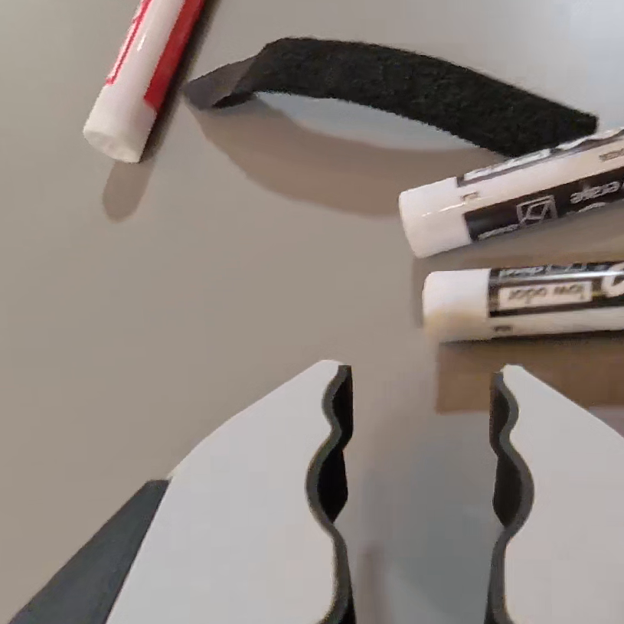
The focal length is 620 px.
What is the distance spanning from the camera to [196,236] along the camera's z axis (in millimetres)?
225

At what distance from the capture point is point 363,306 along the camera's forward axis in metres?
0.18

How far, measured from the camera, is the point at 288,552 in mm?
80

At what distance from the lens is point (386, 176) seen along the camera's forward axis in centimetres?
20.0

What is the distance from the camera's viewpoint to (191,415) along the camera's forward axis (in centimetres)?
19.7
